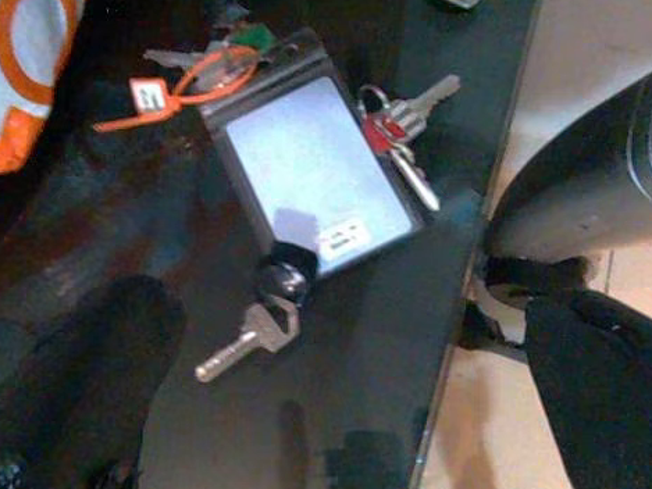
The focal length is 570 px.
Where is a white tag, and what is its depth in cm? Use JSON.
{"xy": [338, 241], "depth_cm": 24.0}
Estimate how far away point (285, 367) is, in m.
0.237
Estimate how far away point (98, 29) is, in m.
0.289
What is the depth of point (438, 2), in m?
0.275
